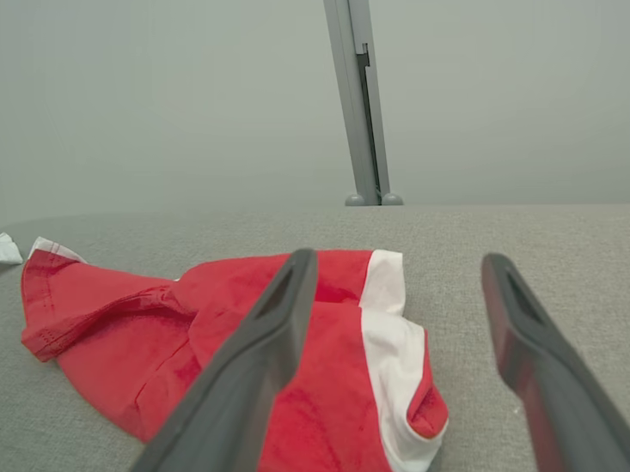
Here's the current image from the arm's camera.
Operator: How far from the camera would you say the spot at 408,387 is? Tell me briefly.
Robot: 19.5 centimeters or so.
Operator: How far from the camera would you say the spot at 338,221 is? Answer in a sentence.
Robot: The spot at 338,221 sits about 45.2 centimeters away.
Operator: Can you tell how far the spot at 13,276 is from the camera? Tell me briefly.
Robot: Estimated at 48.3 centimeters.
